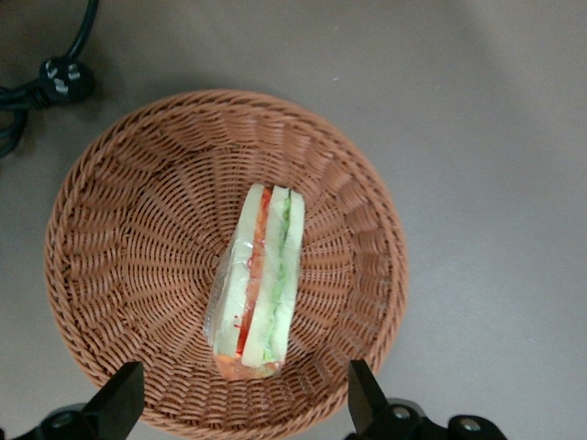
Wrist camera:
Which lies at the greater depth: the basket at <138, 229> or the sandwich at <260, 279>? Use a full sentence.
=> From the camera's viewpoint, the farther of the basket at <138, 229> and the sandwich at <260, 279> is the basket.
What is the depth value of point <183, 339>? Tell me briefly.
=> Point <183, 339> lies at roughly 0.333 metres from the camera.
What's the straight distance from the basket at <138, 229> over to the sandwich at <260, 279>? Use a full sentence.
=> The distance of the basket at <138, 229> from the sandwich at <260, 279> is about 0.143 metres.
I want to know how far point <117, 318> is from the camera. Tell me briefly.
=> The depth of point <117, 318> is 0.322 metres.
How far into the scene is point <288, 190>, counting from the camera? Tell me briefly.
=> From the lens, point <288, 190> is about 0.304 metres away.
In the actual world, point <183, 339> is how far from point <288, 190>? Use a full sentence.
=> Taking depth into account, point <183, 339> and point <288, 190> are 0.172 metres apart.
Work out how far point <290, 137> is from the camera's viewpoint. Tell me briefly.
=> The z-distance from the camera to point <290, 137> is 0.288 metres.
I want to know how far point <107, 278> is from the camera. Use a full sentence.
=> Relative to the camera, point <107, 278> sits at a depth of 0.320 metres.
